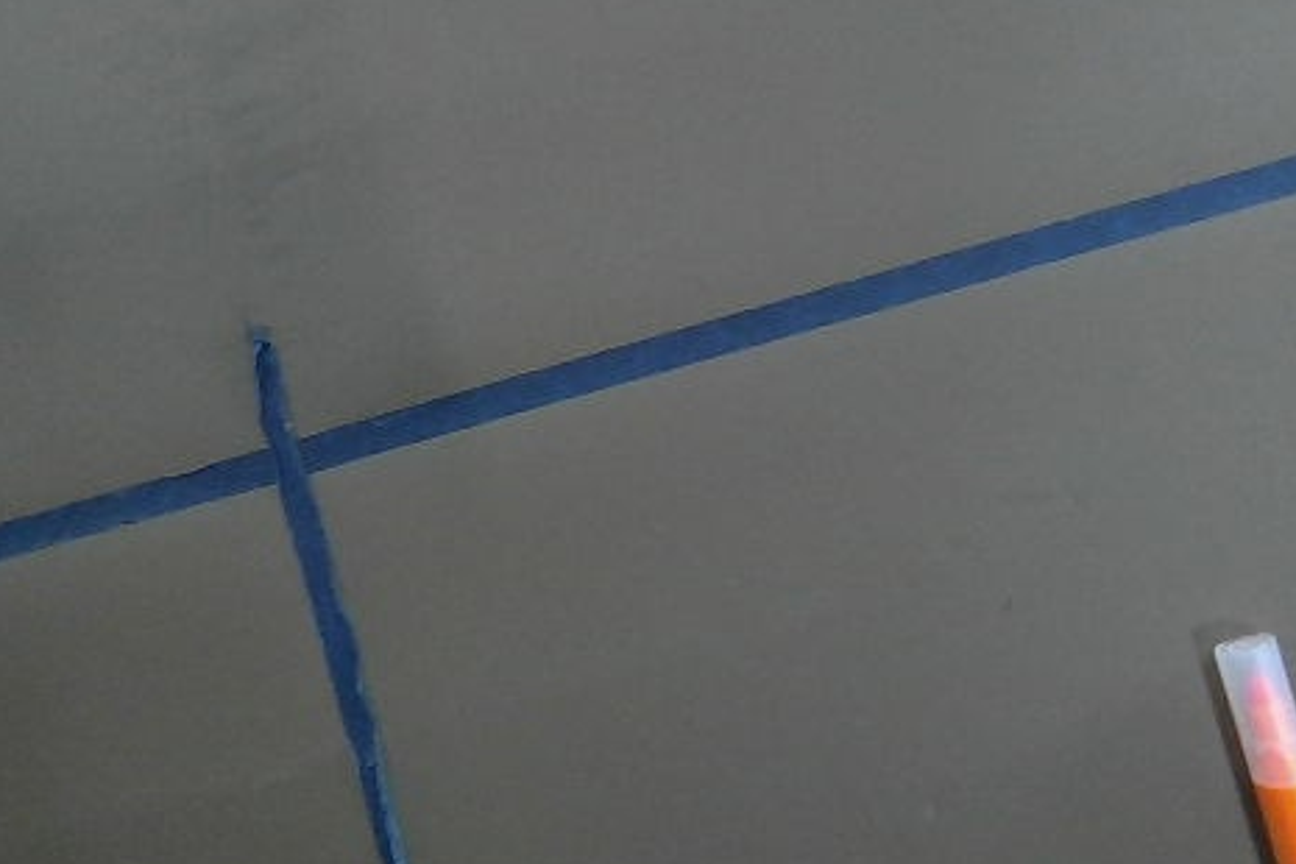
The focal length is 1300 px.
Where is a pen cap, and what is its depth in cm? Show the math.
Position in the image: (1250, 661)
Opposite edges: (1242, 639), (1287, 786)
Apparent size = sqrt((1287 - 1242)^2 + (786 - 639)^2) = 154 px
Physical size ≈ 4.0 cm
Distance from the camera = focal length * physical size / apparent size = 1300 * 4.0 / 154 = 33.8 cm
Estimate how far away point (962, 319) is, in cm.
34.5
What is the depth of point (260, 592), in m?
0.349
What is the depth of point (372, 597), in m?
0.348
